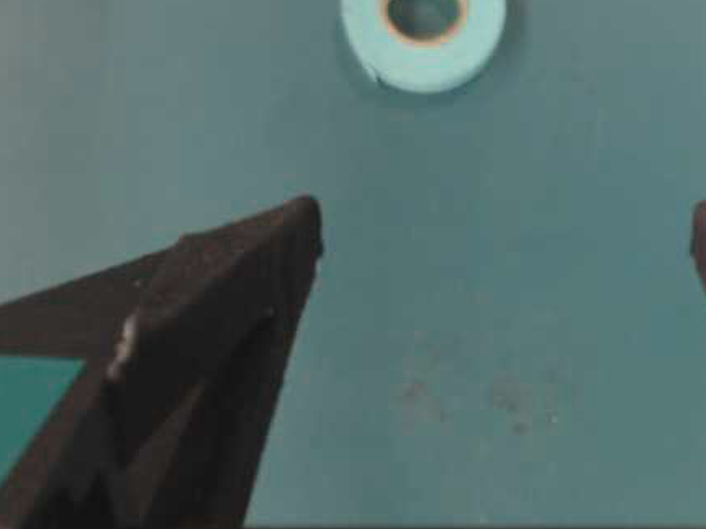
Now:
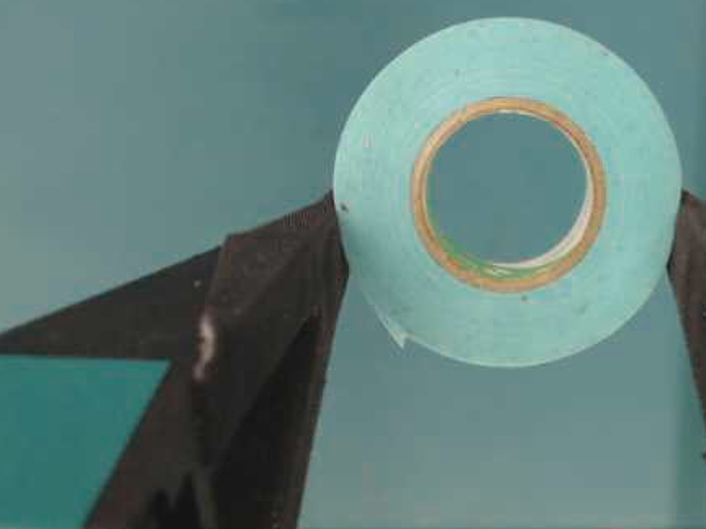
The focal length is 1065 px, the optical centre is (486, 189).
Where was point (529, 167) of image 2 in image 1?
[596, 8]
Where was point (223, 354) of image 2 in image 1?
on the gripper
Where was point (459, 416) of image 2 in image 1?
[540, 235]
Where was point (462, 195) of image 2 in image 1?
[536, 32]
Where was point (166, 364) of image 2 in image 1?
on the gripper
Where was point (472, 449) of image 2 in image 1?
[554, 267]
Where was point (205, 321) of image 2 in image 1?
on the gripper
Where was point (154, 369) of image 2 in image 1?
on the gripper
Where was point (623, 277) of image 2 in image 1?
out of view
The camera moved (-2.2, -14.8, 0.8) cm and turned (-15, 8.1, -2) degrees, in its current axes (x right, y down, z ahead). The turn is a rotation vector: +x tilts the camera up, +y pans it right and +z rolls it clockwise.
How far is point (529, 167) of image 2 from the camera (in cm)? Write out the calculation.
Same point in image 1: (596, 8)
Lens distortion: small
Corrected for the turn = (596, 8) rotated by (15, -8.1, 2) degrees = (459, -296)
Parallax in y = -296 − 167 = -463 px
Pixels from centre = -296 − 189 = -485 px
Depth = (focal length × move down − pixels from centre × move ahead) ÷ parallax = (1065 × (-14.8) − (-485) × 0.8) ÷ (-463) = (-15762 − (-388)) ÷ (-463) = -15374 ÷ (-463) = 33.2 cm
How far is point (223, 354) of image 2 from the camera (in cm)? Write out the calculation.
Same point in image 1: it moves with the camera, so can't triangulate
Estimated depth ≈ 9.8 cm
